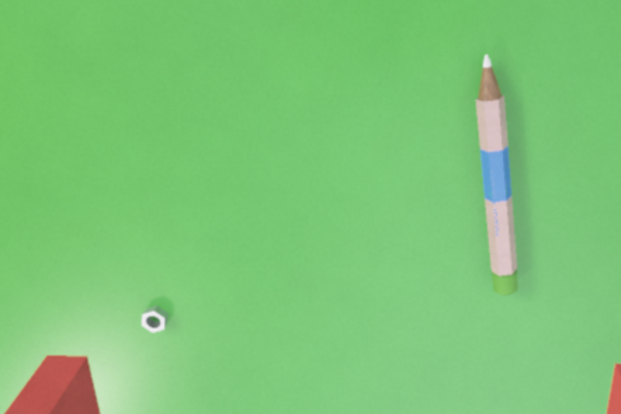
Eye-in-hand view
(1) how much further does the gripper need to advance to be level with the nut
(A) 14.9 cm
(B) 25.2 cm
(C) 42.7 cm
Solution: A
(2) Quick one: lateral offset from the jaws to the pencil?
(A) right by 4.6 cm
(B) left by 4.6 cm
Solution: A
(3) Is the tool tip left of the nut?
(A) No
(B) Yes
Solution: A
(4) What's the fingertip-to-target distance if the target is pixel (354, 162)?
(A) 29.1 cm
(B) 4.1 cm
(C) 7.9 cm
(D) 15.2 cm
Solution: D
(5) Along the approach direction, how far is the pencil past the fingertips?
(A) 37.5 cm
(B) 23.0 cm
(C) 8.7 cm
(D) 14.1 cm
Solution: D
